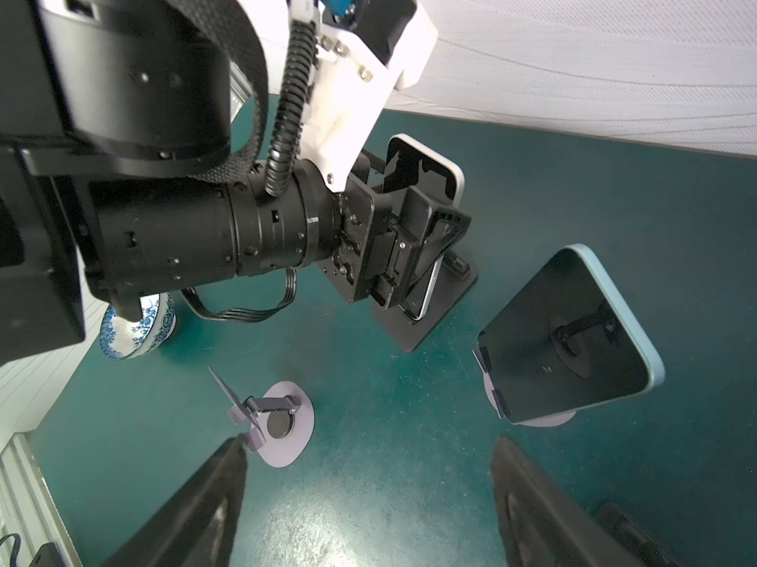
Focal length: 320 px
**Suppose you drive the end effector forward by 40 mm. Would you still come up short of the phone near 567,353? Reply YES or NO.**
YES.

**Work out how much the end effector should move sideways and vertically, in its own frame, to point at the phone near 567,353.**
You'd move 111 mm to the right and 28 mm down.

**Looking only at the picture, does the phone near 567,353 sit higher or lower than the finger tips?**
In the picture, the phone near 567,353 appears higher than the finger tips.

